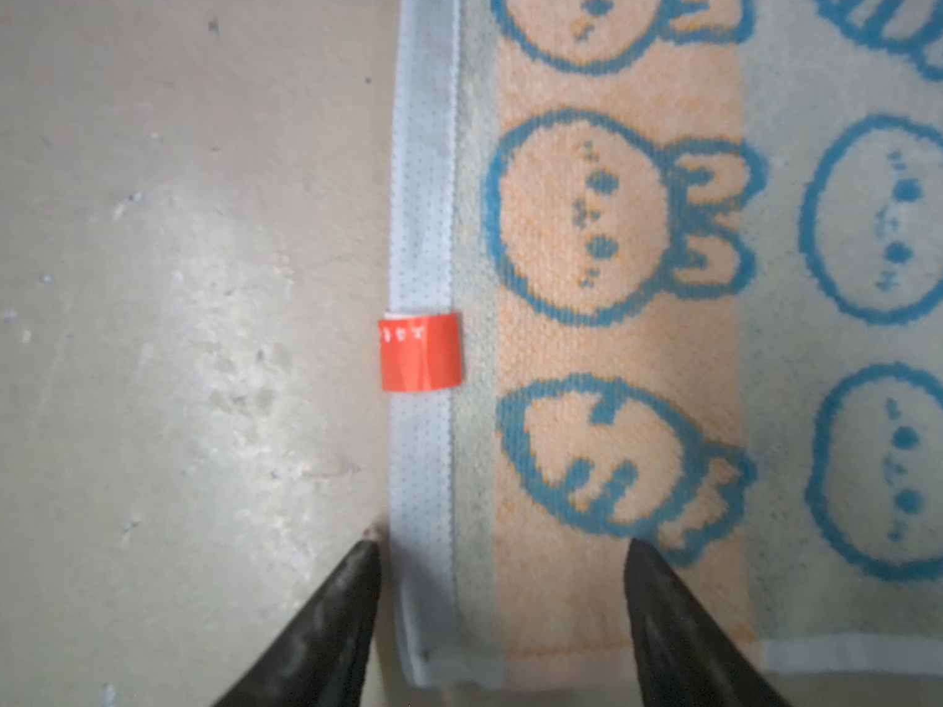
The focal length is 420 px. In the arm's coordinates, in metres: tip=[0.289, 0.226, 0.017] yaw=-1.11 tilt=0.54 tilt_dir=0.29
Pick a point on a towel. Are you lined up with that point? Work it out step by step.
Towel: at (773, 190)
Going straight down, the gripper lands at: (497, 560)
Offset right in the picture ≈ 0.068 m
Offset up in the picture ≈ 0.083 m
Picture right, in the arm's axes = (cos(yaw), sin(yaw)) = (cos(-1.11), sin(-1.11)) = (0.445, -0.896)
Picture up, in the arm's axes = (-sin(yaw), cos(yaw)) = (0.896, 0.445)
Move = offset right · picture right + offset up · picture up = 0.068 · (0.445, -0.896) + 0.083 · (0.896, 0.445) = (0.105, -0.024) m
Goal = tip + move = (0.289, 0.226) + (0.105, -0.024) = (0.394, 0.202) m
Distance to move = √(0.105² + (-0.024)²) = 0.108 m
Lined up (within 0.02 m)? 0.108 ≥ 0.02, so no
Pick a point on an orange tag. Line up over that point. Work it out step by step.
Orange tag: at (418, 342)
Going straight down, the gripper lands at: (497, 560)
Offset right in the picture ≈ -0.018 m
Offset up in the picture ≈ 0.048 m
Picture right, in the arm's axes = (cos(yaw), sin(yaw)) = (cos(-1.11), sin(-1.11)) = (0.445, -0.896)
Picture up, in the arm's axes = (-sin(yaw), cos(yaw)) = (0.896, 0.445)
Move = offset right · picture right + offset up · picture up = -0.018 · (0.445, -0.896) + 0.048 · (0.896, 0.445) = (0.035, 0.037) m
Goal = tip + move = (0.289, 0.226) + (0.035, 0.037) = (0.324, 0.263) m
Distance to move = √(0.035² + 0.037²) = 0.051 m
Already lined up (within 0.02 m)? 0.051 ≥ 0.02, so no
